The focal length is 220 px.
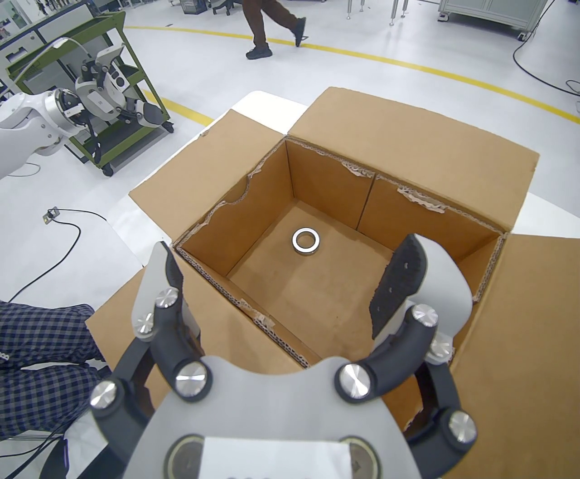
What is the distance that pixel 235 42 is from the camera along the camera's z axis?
251.9cm

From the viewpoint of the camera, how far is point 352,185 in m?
0.320

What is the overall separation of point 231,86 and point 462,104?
190.4 centimetres

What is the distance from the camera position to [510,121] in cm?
125.7

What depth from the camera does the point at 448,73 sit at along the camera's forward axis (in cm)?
158.2

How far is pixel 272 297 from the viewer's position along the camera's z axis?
0.371m

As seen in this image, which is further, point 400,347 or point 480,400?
point 480,400

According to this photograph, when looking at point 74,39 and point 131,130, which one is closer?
point 74,39

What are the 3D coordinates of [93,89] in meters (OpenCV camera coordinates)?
(-0.313, -0.236, 0.336)

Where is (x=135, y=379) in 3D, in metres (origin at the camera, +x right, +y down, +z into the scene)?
(-0.051, 0.052, 0.072)

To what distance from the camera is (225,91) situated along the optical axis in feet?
6.487

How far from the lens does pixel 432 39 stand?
187.1 centimetres

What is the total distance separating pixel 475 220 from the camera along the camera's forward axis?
0.743ft

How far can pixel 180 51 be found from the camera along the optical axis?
8.716 ft

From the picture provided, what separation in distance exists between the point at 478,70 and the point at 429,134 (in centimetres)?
221.3

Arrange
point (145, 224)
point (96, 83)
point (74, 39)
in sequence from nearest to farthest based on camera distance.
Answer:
point (96, 83), point (145, 224), point (74, 39)

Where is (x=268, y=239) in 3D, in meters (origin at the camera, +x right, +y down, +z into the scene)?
(-0.026, 0.017, 0.426)

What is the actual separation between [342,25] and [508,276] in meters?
3.203

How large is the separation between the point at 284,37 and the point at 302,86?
113.7cm

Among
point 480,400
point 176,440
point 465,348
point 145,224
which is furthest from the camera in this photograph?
point 145,224

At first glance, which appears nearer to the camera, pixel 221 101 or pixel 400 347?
pixel 400 347

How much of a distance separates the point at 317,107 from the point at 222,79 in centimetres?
228.9

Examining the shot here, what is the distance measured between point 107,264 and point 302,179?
133.7cm
